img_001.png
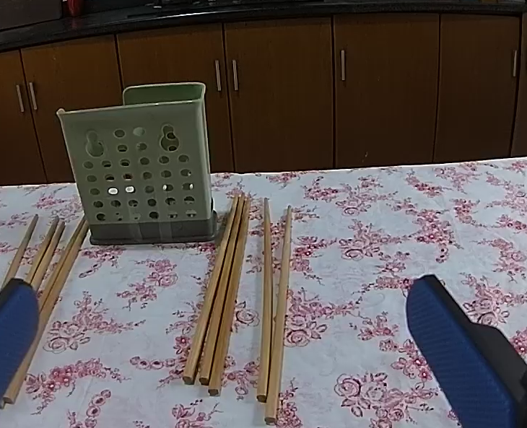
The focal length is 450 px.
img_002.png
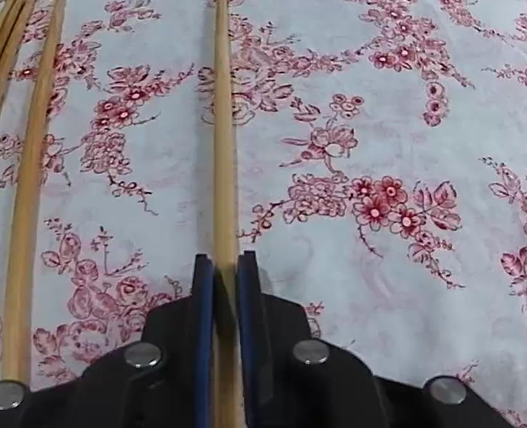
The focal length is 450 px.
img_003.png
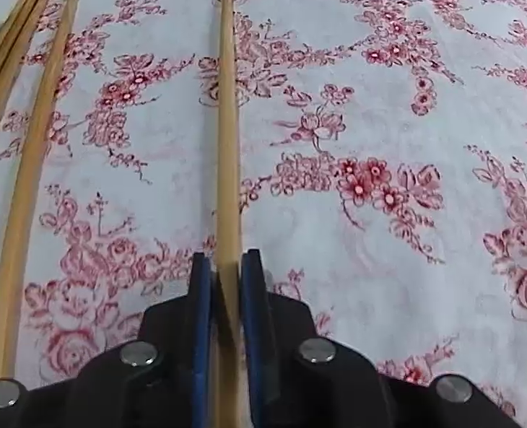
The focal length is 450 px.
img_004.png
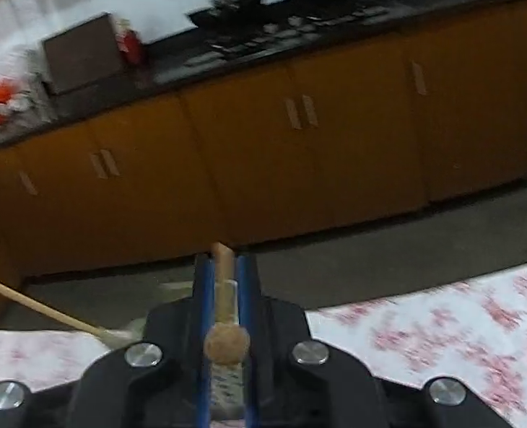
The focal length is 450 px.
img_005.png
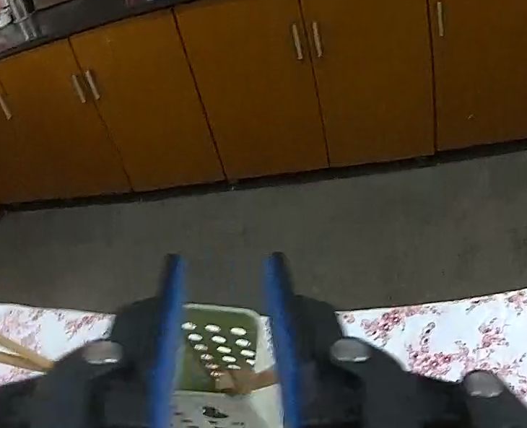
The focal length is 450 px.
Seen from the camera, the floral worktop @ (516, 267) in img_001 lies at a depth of 36.1 cm.
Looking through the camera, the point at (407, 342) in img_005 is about 37.8 cm away.
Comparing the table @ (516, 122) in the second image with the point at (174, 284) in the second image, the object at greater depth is the table @ (516, 122) in the second image.
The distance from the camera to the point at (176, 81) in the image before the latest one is 142.2 cm.
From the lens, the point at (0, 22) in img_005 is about 169.0 cm away.
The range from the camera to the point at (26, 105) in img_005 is 145.7 cm.
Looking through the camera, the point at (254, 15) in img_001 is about 138.1 cm away.
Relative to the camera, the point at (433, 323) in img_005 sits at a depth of 38.6 cm.
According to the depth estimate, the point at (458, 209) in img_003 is 14.8 cm from the camera.
